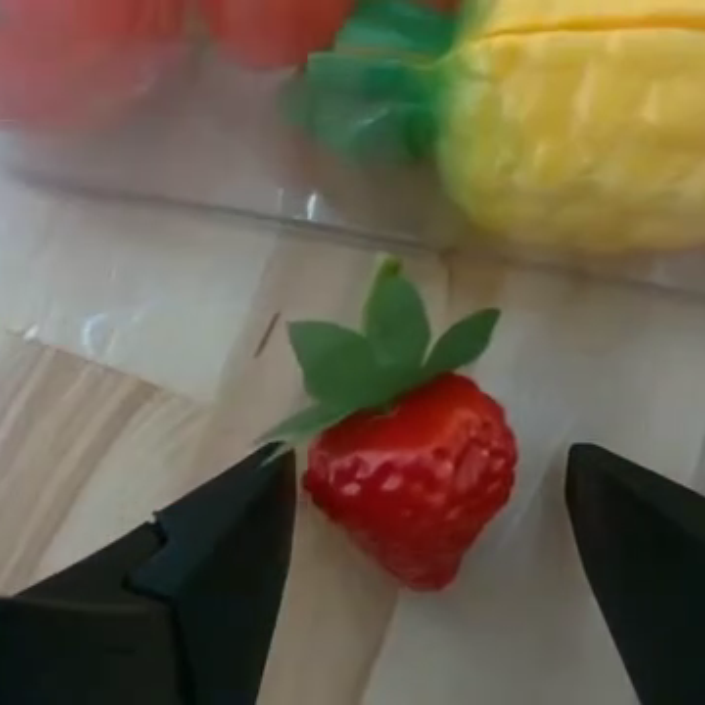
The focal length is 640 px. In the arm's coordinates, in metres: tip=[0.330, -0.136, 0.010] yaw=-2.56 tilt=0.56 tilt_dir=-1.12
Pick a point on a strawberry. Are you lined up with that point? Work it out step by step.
Strawberry: pixel (412, 449)
Spot straight below the gripper: (434, 469)
Gap right in the picture ≈ -0.007 m
Gap up in the picture ≈ 0.002 m
Picture right, in the arm's axes = (cos(yaw), sin(yaw)) = (cos(-2.56), sin(-2.56)) = (-0.836, -0.549)
Picture up, in the arm's axes = (-sin(yaw), cos(yaw)) = (0.549, -0.836)
Move = gap right × picture right + gap up × picture up = -0.007 × (-0.836, -0.549) + 0.002 × (0.549, -0.836) = (0.007, 0.002) m
Target = tip + move = (0.330, -0.136) + (0.007, 0.002) = (0.337, -0.134) m
Distance to move = √(0.007² + 0.002²) = 0.007 m
Lined up (within 0.02 m)? 0.007 < 0.02, so yes
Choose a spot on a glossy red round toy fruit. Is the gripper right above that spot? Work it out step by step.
Glossy red round toy fruit: pixel (284, 40)
Spot straight below the gripper: (434, 469)
Gap right in the picture ≈ -0.025 m
Gap up in the picture ≈ 0.063 m
Picture right, in the arm's axes = (cos(yaw), sin(yaw)) = (cos(-2.56), sin(-2.56)) = (-0.836, -0.549)
Picture up, in the arm's axes = (-sin(yaw), cos(yaw)) = (0.549, -0.836)
Move = gap right × picture right + gap up × picture up = -0.025 × (-0.836, -0.549) + 0.063 × (0.549, -0.836) = (0.055, -0.039) m
Target = tip + move = (0.330, -0.136) + (0.055, -0.039) = (0.385, -0.175) m
Distance to move = √(0.055² + (-0.039)²) = 0.067 m
Lined up (within 0.02 m)? 0.067 ≥ 0.02, so no
